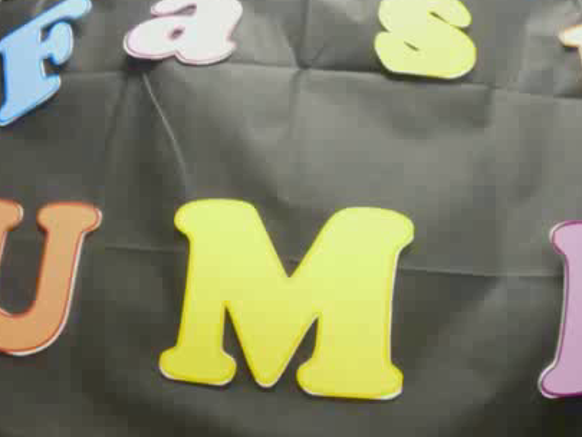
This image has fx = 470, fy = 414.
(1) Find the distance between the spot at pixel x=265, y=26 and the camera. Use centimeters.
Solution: The camera is 58.1 cm from the spot at pixel x=265, y=26.
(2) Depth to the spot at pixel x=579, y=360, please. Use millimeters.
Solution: 445 mm, roughly.
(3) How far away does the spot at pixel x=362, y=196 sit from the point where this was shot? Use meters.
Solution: I'd say 0.512 m.
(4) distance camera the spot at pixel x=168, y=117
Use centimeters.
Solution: Looks like 54.7 cm.
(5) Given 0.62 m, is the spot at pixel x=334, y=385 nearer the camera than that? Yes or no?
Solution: Yes
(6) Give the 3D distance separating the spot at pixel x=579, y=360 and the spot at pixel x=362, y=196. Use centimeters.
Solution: I'd say 34.3 cm.
